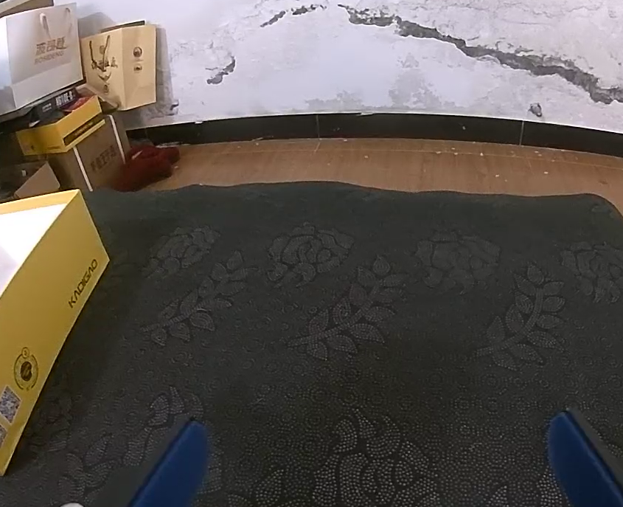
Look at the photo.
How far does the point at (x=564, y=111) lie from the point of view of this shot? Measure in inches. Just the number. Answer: 58.3
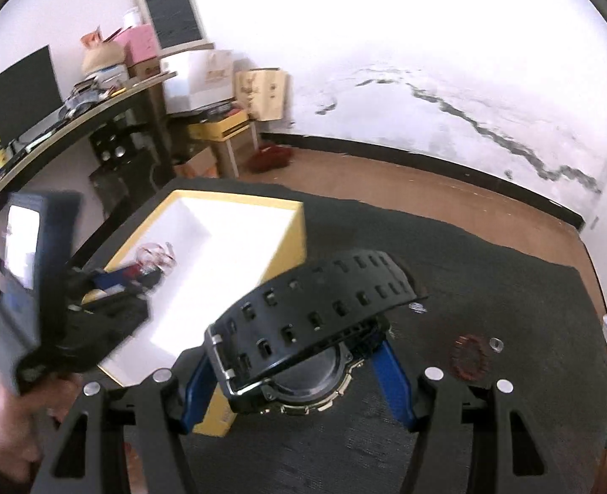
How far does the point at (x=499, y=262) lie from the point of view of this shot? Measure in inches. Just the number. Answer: 15.3
